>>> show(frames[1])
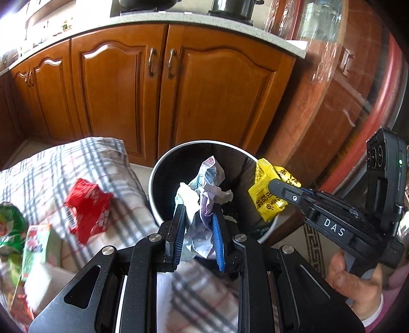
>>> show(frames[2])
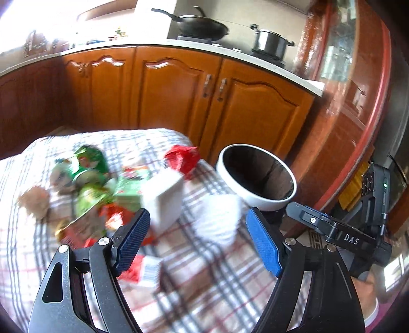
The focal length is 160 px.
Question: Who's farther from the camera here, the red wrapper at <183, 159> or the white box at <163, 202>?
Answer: The red wrapper.

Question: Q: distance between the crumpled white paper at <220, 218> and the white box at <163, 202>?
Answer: 68 mm.

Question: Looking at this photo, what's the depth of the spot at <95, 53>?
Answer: 638 mm.

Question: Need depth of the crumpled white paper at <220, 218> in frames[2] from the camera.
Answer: 180 mm.

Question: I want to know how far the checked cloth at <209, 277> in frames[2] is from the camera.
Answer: 166 mm.

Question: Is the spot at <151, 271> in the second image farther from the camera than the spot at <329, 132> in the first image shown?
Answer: No.

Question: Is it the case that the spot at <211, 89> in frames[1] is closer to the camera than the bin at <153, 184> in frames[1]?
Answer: No.

